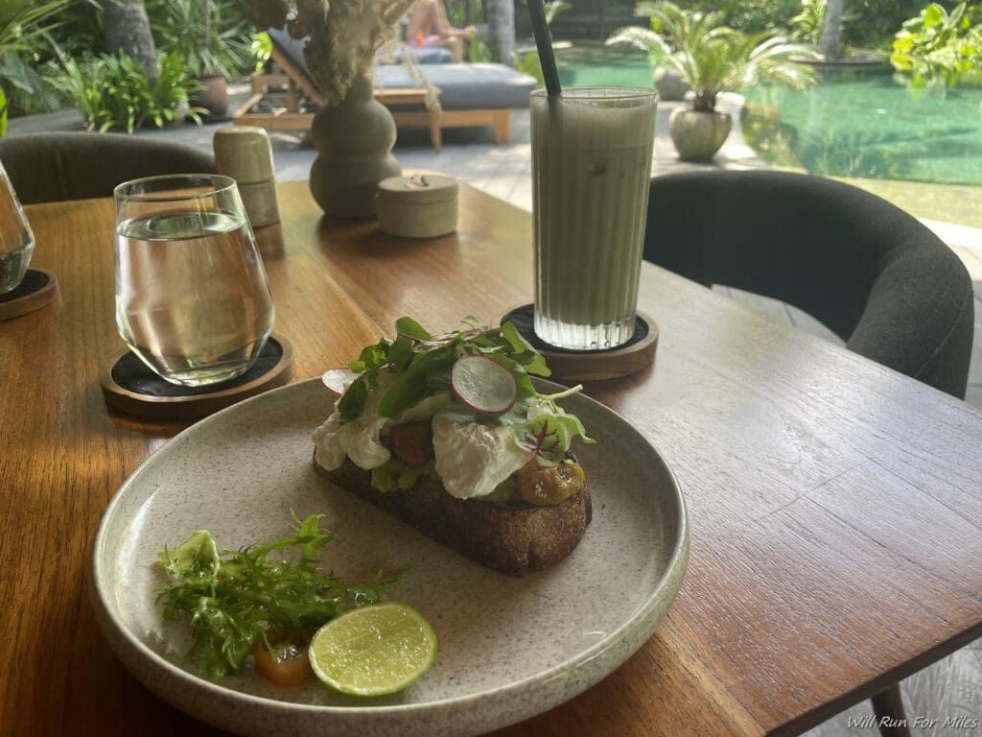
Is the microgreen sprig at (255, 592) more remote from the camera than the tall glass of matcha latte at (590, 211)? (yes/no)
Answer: no
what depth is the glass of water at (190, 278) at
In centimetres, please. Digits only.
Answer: 52.8
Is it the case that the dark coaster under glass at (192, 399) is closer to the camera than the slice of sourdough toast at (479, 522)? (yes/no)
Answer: no
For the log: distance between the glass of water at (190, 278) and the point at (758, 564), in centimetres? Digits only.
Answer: 31.1
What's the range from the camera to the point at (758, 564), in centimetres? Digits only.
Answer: 43.6
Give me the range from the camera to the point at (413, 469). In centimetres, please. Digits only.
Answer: 44.7
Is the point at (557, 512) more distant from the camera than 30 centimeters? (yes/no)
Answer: yes
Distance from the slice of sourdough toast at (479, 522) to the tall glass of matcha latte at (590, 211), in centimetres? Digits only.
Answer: 22.3
